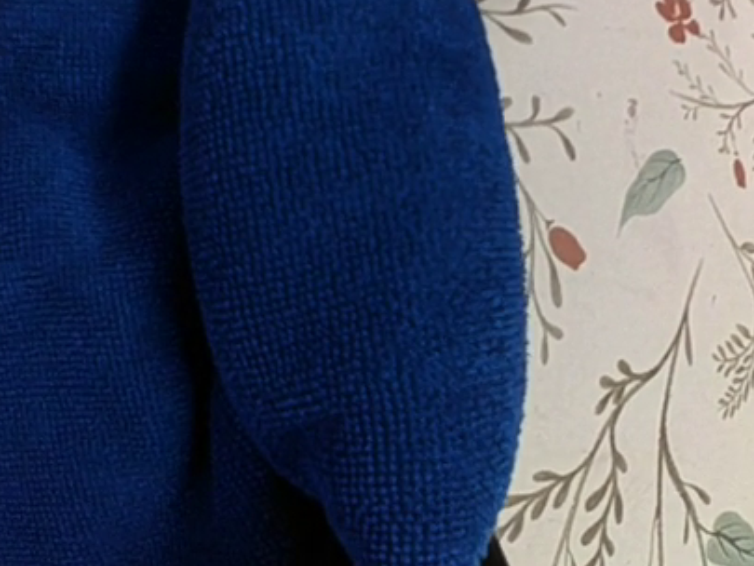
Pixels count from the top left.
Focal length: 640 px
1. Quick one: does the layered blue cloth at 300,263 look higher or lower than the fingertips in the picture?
higher
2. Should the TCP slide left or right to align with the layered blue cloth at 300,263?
left
